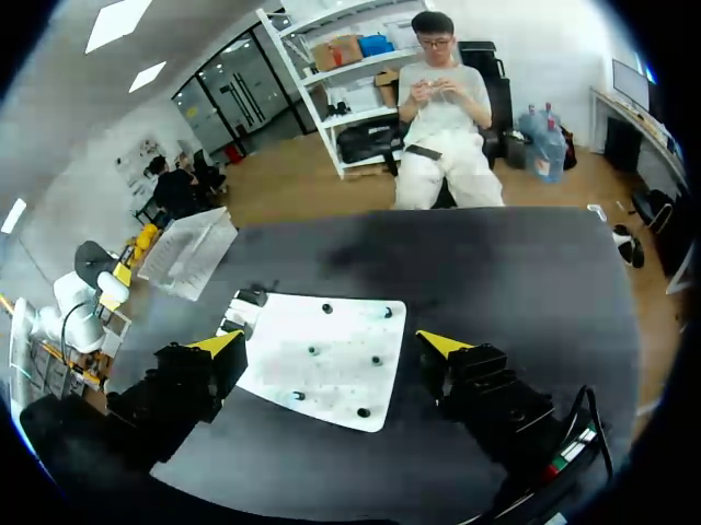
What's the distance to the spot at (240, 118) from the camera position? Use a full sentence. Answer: Relative to the camera, the spot at (240, 118) sits at a depth of 3.557 m.
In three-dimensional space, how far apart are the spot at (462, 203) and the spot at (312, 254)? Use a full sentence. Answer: Going straight from the spot at (462, 203) to the spot at (312, 254) covers 0.718 m.
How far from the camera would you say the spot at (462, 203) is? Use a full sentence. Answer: The scene depth at the spot at (462, 203) is 0.822 m.
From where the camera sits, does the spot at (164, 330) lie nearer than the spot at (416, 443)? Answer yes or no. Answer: no
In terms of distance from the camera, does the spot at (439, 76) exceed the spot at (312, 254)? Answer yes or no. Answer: yes
